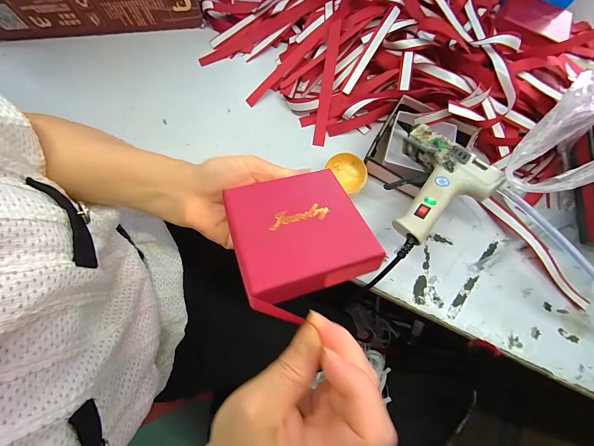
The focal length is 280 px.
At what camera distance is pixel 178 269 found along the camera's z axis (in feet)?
1.19

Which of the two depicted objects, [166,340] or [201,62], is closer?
[166,340]

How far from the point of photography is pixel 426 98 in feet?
1.15

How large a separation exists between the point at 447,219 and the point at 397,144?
0.378ft

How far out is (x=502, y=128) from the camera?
34.1 cm

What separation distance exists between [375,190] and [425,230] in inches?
3.77

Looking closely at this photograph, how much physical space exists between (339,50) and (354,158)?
0.17m

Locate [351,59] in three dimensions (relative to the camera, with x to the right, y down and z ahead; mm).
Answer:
(76, -229, 389)

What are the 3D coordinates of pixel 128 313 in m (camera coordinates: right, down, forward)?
(-0.148, 0.080, 0.244)

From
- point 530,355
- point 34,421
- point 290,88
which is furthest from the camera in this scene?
point 290,88

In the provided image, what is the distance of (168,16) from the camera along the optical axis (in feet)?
1.38

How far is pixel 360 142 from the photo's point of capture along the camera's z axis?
383mm

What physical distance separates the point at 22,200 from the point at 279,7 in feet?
1.37

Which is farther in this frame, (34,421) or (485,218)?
(485,218)

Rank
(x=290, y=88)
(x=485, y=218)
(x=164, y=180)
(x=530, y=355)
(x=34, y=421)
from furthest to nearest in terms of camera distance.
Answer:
(x=290, y=88)
(x=485, y=218)
(x=530, y=355)
(x=164, y=180)
(x=34, y=421)

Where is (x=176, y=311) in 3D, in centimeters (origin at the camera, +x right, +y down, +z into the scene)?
(-14.5, 10.7, 33.4)

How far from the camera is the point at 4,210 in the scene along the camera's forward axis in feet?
0.53

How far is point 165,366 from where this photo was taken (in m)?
0.34

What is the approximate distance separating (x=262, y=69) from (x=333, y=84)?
108 mm

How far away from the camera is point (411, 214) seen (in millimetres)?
281

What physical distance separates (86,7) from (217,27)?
183 millimetres

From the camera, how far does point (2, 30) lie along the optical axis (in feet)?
1.41
